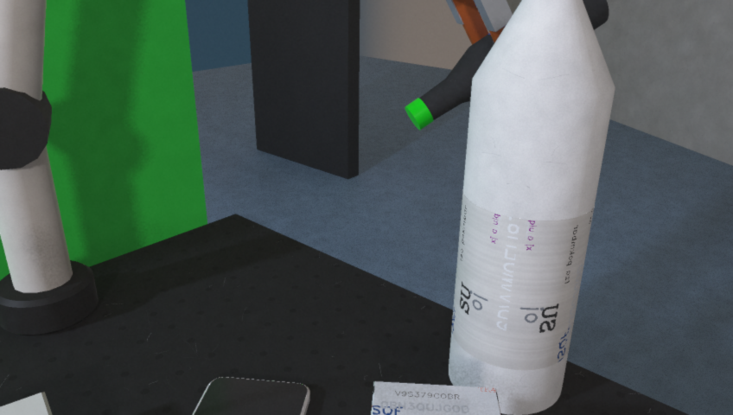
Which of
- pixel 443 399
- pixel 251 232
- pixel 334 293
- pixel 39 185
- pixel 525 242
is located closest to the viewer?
pixel 443 399

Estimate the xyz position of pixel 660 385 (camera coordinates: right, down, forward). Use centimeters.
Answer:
(73.5, 44.4, 148.3)

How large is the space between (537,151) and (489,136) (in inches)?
1.22

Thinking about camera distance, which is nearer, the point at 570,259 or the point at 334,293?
the point at 570,259

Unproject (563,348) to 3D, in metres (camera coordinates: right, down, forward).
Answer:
(0.140, 0.101, 0.423)

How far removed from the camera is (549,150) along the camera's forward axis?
0.353 metres

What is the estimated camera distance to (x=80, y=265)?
555 mm

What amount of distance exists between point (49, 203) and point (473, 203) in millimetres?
352

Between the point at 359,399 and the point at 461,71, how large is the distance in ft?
1.162

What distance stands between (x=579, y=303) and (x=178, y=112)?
1.457m

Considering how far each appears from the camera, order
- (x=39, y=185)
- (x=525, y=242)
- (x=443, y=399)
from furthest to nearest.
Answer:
(x=39, y=185) > (x=525, y=242) > (x=443, y=399)

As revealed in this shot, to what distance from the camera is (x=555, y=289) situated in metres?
0.393

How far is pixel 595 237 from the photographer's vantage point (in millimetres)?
2261

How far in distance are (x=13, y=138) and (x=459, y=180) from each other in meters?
2.468

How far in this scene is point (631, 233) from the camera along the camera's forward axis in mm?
2293

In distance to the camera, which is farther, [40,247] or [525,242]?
[40,247]

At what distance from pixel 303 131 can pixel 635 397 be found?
2.566 metres

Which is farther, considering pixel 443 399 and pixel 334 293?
pixel 334 293

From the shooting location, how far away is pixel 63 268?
20.56 inches

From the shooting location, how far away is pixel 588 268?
2.034 metres

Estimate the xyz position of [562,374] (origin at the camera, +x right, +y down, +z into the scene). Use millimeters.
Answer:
(145, 124, 439)

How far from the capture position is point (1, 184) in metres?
0.472

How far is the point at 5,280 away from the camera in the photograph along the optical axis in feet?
1.735
